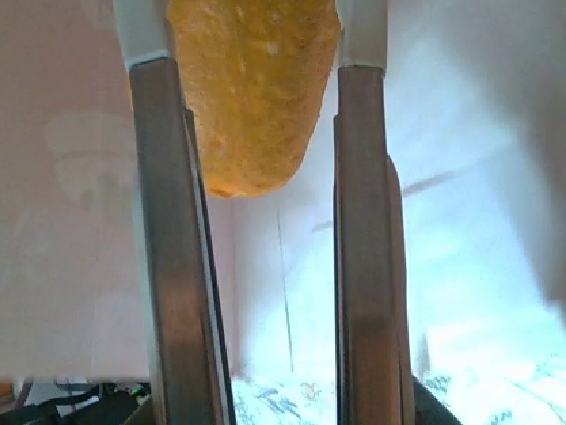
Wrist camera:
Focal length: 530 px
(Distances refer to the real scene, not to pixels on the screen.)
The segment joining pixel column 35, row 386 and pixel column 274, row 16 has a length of 34.3 cm.
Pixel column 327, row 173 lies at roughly 26.4 cm from the camera.
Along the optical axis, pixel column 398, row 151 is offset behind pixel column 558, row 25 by 5.3 cm.
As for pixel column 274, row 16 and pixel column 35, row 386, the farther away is pixel column 35, row 386.
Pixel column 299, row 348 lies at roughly 30.3 cm from the camera.
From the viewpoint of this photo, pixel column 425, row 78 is 21.8 cm away.
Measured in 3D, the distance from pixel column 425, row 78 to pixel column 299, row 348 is 16.5 cm.
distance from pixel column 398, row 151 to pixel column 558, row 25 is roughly 7.7 cm
